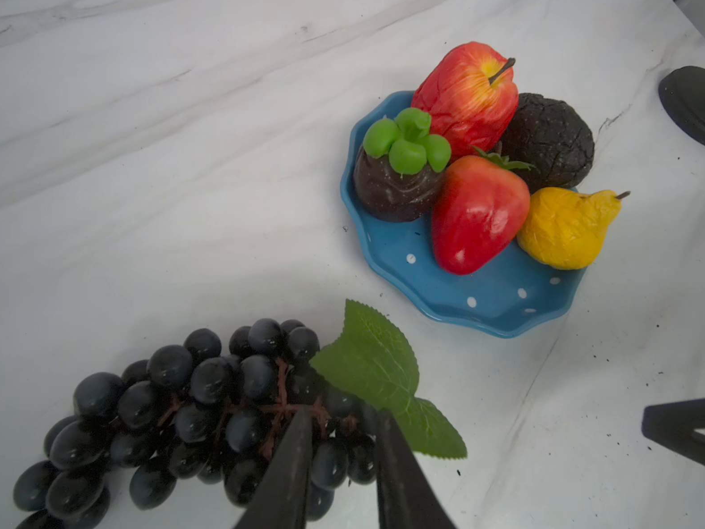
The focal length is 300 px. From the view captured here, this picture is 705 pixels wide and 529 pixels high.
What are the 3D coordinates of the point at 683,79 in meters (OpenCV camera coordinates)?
(0.392, -0.206, 0.361)

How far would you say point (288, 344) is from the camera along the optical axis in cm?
14.5

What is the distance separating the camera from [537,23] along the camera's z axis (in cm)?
36.9

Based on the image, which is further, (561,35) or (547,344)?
(561,35)

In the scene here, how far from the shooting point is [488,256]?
195 millimetres

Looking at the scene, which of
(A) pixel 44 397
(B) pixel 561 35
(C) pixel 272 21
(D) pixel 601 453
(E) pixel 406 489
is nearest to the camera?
(E) pixel 406 489

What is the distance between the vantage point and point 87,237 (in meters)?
0.183

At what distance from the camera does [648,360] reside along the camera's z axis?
0.240 meters

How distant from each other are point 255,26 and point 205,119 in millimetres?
112

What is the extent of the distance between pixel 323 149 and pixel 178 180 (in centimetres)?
10.9

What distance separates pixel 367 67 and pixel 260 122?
0.394 ft

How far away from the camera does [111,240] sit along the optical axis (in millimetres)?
185

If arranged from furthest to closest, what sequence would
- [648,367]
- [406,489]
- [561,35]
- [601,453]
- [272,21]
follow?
[561,35] > [272,21] > [648,367] > [601,453] > [406,489]

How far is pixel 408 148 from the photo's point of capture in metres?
0.164

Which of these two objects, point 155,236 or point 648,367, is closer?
point 155,236

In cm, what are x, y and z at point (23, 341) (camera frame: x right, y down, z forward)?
(-17.9, 3.9, 16.0)

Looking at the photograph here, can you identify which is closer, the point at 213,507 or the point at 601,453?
the point at 213,507

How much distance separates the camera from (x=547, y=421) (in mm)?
208

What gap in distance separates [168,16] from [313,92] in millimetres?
142

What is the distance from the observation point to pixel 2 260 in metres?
0.169

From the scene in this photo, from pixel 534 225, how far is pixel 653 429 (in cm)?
11.9

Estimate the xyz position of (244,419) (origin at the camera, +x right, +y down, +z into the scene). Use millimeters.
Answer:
(-47, 62, 130)

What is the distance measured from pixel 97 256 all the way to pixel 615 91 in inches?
20.73
